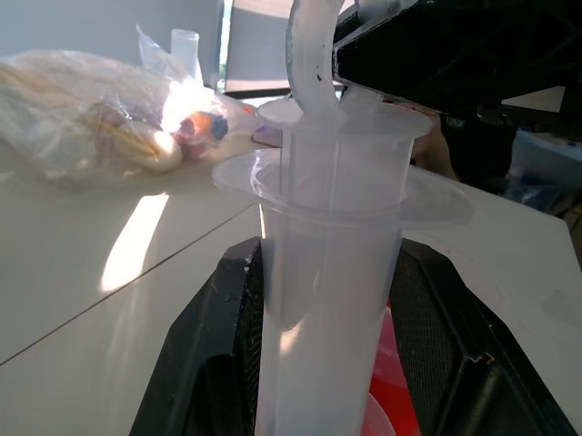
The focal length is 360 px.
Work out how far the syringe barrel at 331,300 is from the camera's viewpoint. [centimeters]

Roughly 9.0 centimeters.

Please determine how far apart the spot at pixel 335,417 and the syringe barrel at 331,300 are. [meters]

About 0.043 meters apart.

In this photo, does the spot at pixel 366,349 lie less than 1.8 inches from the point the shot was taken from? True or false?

False

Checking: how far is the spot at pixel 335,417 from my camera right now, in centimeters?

It's about 10.8 centimeters away.

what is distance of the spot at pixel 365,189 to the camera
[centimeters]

Close to 8.1 centimeters.

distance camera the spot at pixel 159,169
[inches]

The camera is 17.2 inches from the spot at pixel 159,169.

